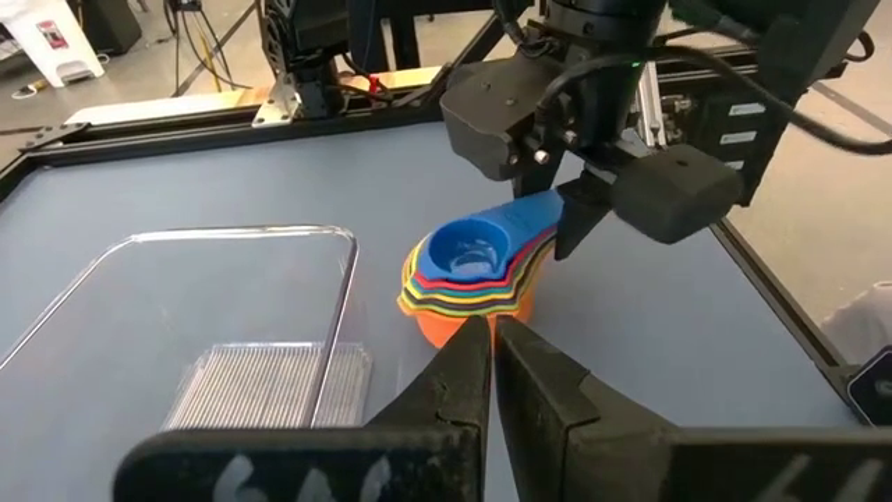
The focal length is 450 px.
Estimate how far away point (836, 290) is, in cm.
130.8
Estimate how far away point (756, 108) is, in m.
0.554
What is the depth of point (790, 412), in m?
0.255
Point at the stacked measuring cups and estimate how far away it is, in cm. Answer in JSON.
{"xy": [467, 279], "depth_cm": 28.2}
